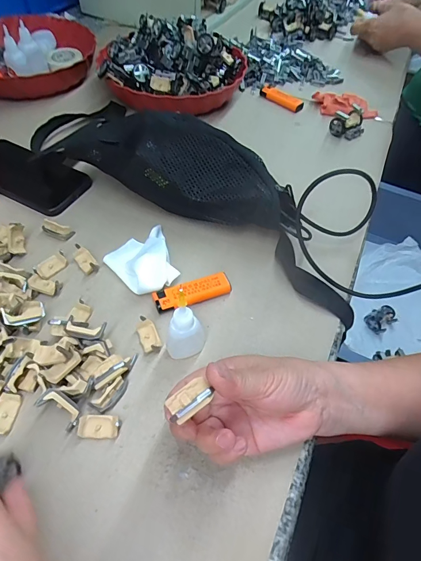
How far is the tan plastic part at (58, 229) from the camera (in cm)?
41.9
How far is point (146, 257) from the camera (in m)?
0.38
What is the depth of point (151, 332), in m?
0.34
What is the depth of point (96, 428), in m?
0.29
